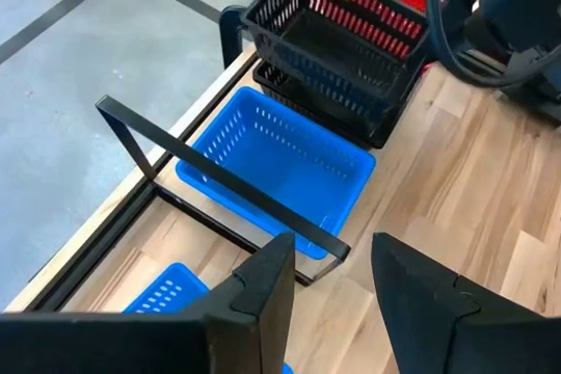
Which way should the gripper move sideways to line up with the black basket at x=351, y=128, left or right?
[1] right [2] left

1

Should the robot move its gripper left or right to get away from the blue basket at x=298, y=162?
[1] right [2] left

1

